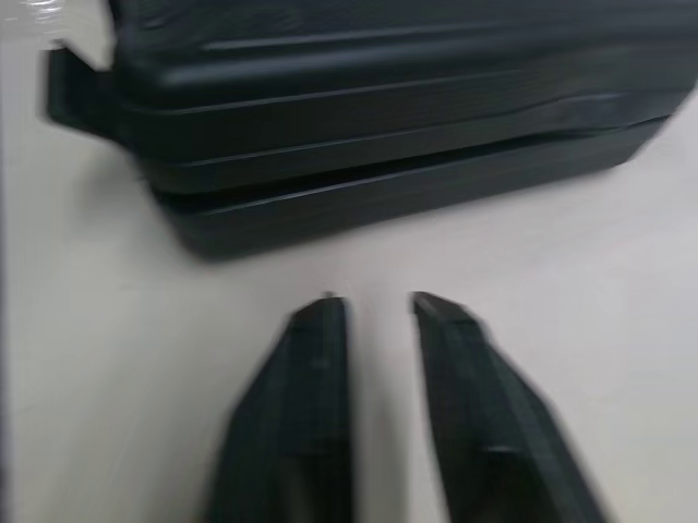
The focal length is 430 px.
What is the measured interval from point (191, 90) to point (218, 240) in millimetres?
45

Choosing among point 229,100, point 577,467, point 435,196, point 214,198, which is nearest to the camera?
point 577,467

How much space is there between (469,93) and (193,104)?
6.8 cm

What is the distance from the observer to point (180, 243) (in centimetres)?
13.6

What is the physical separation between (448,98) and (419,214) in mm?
51

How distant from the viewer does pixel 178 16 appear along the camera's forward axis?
9.0 centimetres

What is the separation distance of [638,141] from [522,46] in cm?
8.4

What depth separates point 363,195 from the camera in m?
0.129

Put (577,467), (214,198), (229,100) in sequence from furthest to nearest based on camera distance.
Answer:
(214,198) > (229,100) > (577,467)

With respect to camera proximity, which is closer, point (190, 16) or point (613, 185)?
point (190, 16)

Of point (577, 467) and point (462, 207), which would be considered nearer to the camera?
point (577, 467)

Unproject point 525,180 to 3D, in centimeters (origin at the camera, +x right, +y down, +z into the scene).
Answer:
(6.6, -3.0, 15.5)

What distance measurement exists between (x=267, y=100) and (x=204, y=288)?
0.207 feet

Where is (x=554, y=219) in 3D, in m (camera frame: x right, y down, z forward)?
(0.078, -0.016, 0.157)

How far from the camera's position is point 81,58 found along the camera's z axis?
0.378 ft

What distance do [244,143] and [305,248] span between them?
0.049 meters

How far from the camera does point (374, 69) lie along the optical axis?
0.315 feet

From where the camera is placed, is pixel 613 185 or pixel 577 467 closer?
pixel 577 467

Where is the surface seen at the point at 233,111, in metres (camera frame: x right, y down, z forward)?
(-0.024, -0.033, 0.092)

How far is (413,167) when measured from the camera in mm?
127

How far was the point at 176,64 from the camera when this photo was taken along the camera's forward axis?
3.44 inches

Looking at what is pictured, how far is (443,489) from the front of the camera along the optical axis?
0.074 metres

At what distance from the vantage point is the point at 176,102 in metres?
0.089
